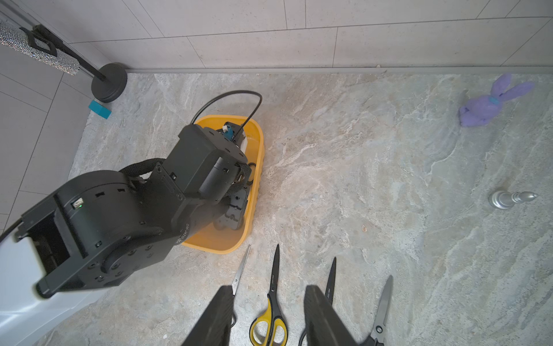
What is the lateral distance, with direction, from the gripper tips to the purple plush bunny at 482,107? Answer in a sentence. To line the gripper up with the purple plush bunny at 482,107, it needs to move 34.1 centimeters to the right.
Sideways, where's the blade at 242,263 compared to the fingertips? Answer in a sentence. Seen from the wrist camera, the blade at 242,263 is offset from the fingertips by 5.4 centimeters to the left.
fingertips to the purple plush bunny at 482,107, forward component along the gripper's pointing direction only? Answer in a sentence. Moving straight along its axis, the tool tip reaches the level of the purple plush bunny at 482,107 after 26.8 centimeters.
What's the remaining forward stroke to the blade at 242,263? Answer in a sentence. Moving straight along its axis, the tool tip reaches the level of the blade at 242,263 after 22.4 centimeters.
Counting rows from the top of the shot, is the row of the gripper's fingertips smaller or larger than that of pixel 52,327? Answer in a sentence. The row number is smaller for the gripper's fingertips.
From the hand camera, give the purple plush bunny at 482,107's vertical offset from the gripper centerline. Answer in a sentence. To line the gripper up with the purple plush bunny at 482,107 in its own frame, it must move 5.1 centimeters up.
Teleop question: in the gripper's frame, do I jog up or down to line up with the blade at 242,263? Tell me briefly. Go down.
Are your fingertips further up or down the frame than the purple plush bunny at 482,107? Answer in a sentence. In the frame, the fingertips appear further down.
